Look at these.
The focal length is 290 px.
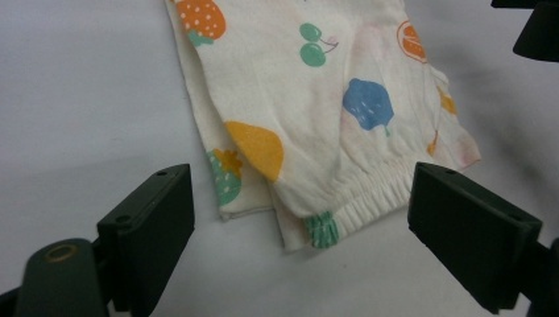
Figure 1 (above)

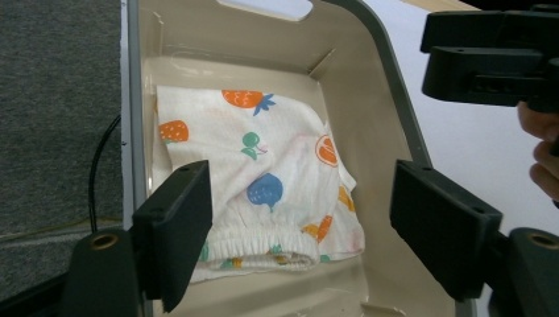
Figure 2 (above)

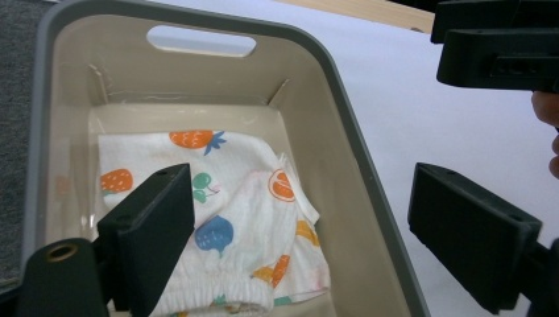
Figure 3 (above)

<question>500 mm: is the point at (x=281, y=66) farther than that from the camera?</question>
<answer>no</answer>
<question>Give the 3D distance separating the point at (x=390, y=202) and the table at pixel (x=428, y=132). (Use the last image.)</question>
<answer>The vector from the point at (x=390, y=202) to the table at pixel (x=428, y=132) has a length of 145 mm.</answer>
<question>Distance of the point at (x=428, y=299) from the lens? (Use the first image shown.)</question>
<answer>The point at (x=428, y=299) lies at roughly 152 mm from the camera.</answer>
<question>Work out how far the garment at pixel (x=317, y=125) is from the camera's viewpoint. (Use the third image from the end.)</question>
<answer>The estimated depth of the garment at pixel (x=317, y=125) from the camera is 128 mm.</answer>
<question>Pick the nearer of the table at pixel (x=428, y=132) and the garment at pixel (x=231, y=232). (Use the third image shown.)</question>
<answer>Looking at the table at pixel (x=428, y=132) and the garment at pixel (x=231, y=232), the camera sits closer to the garment.</answer>
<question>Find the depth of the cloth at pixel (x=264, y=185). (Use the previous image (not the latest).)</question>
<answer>The cloth at pixel (x=264, y=185) appears at a camera distance of 216 mm.</answer>
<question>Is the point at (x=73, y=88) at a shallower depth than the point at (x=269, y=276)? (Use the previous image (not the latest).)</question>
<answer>no</answer>
